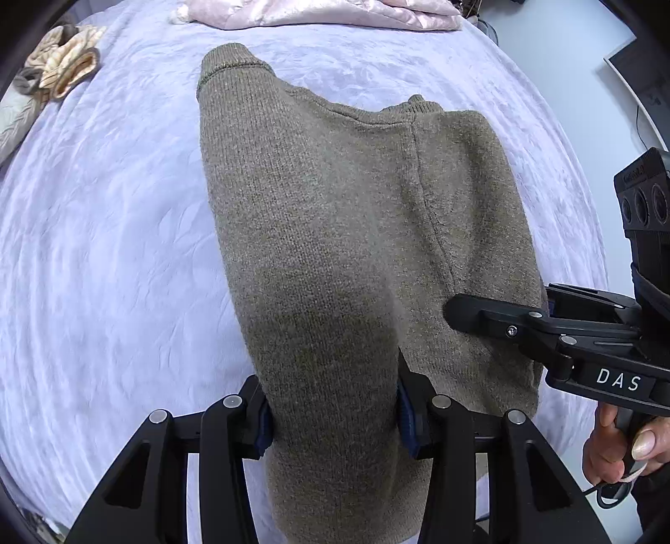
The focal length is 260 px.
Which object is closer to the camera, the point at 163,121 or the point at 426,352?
the point at 426,352

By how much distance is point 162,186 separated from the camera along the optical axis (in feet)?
0.799

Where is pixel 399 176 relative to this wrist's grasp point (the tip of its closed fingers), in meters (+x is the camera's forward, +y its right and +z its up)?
(0.044, 0.046, 0.115)

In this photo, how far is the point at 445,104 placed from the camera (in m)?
0.346

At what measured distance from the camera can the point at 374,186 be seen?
6.81 inches

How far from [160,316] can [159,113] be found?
0.995 ft

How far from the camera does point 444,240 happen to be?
172 mm

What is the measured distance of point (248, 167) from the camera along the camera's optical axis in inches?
3.04

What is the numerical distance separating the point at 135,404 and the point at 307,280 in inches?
11.52

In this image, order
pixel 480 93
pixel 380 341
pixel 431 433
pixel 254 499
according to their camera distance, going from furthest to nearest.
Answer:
pixel 480 93
pixel 254 499
pixel 380 341
pixel 431 433

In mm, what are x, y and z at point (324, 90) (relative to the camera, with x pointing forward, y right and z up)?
(303, -19, 289)

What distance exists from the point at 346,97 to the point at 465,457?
1.347ft

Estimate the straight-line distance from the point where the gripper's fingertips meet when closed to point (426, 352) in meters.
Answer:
0.072

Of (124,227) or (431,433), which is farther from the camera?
(124,227)

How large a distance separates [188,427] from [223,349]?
19.1 cm

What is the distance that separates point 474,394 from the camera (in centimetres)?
15.8

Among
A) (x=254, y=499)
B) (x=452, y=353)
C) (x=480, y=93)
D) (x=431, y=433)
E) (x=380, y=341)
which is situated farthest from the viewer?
(x=480, y=93)

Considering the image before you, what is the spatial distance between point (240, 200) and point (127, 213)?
27.8 centimetres

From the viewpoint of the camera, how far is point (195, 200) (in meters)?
0.250

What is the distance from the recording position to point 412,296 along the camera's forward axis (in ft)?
0.562

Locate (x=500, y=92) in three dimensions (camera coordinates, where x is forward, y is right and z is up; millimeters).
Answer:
(399, 396, 467)

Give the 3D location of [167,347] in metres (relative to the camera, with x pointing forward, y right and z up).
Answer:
(0.227, -0.181, -0.066)

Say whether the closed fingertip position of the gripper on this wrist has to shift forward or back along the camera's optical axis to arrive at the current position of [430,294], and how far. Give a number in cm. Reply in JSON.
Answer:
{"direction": "forward", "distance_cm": 4.1}

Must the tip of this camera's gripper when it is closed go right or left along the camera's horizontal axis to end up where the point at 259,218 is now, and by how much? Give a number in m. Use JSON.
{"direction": "left", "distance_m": 0.024}

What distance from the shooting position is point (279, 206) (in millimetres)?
78

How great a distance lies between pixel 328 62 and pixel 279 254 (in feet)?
1.425

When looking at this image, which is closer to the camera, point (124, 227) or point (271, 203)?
point (271, 203)
